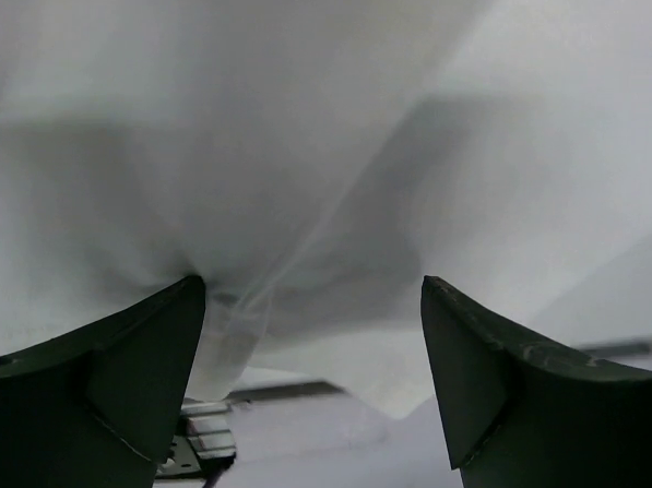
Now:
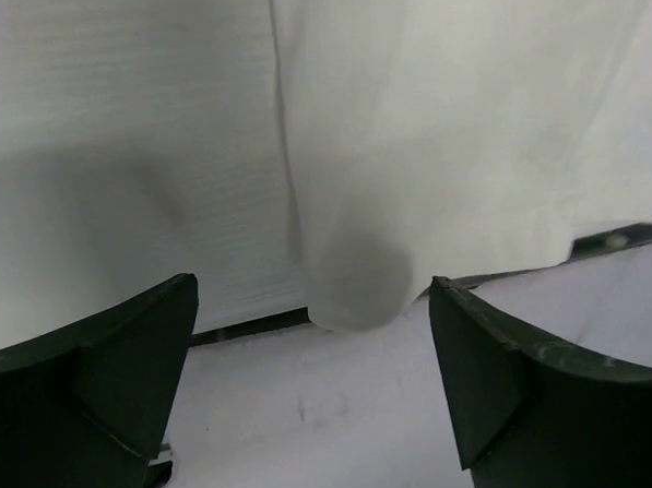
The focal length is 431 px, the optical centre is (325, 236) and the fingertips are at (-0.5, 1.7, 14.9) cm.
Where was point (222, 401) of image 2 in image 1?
[284, 431]
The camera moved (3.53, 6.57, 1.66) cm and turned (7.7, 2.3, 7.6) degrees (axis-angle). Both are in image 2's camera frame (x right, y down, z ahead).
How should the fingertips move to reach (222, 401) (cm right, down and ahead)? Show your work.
In image 1: (284, 431)
Lens distortion: small
With the camera's turn undone = (284, 431) rotated by (-7.7, -2.3, -7.6) degrees = (295, 512)
Disparity in y = 512 - 401 = 111 px
Pixels from centre = 512 - 236 = 276 px
Depth = (focal length * move down - pixels from centre * move ahead) / disparity = (431 * 6.57 - 276 * 1.66) / 111 = (2831.67 - 458.16) / 111 = 2373.51 / 111 = 21.4 cm
Right of the camera = (x - centre x) * depth / focal length = (222 - 325) * 21.4 / 431 = -5.1 cm
Down from the camera = (y - centre y) * depth / focal length = (401 - 236) * 21.4 / 431 = 8.2 cm
From the fingertips = (right, down, depth) - fingertips = (-5.1, 8.2, 21.4) - (-0.5, 1.7, 14.9) = (-4.6, 6.5, 6.5) cm
Would closing now pinch that exact spot? no
